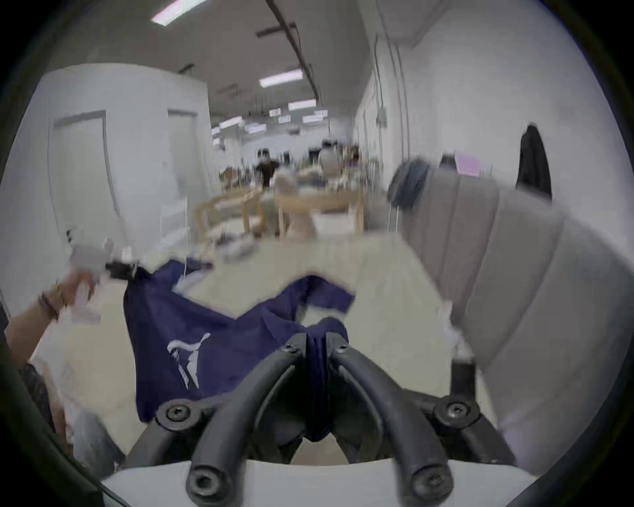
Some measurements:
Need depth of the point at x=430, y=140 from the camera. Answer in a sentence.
In this image, the depth of the point at x=430, y=140 is roughly 2.35 metres.

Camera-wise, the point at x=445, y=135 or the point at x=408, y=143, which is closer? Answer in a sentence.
Of the two, the point at x=445, y=135 and the point at x=408, y=143, the one nearest the camera is the point at x=445, y=135.

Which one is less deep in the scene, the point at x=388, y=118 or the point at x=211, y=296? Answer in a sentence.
Between the point at x=211, y=296 and the point at x=388, y=118, the nearer to the camera turns out to be the point at x=211, y=296.

